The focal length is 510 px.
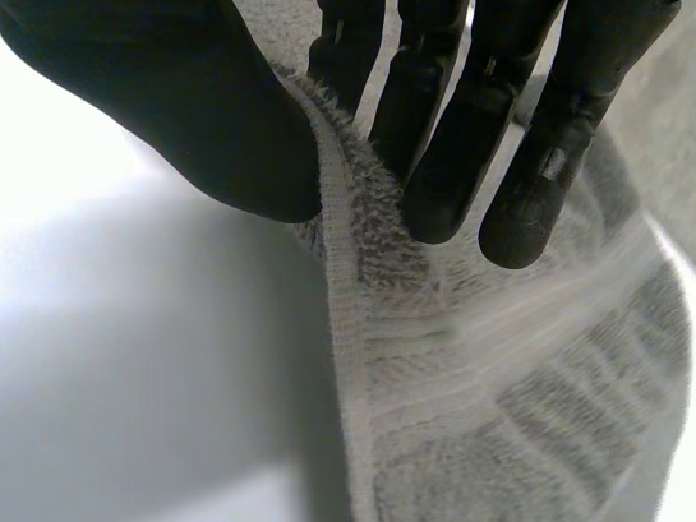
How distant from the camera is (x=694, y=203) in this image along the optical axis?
20.84 inches

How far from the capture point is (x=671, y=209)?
1.787ft

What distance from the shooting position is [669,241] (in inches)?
21.40

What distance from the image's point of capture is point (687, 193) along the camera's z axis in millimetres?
532

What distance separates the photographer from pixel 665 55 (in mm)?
536

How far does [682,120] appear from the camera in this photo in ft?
1.74

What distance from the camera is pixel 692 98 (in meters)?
0.52

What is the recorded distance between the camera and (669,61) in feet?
1.75

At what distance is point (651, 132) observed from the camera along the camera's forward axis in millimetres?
551
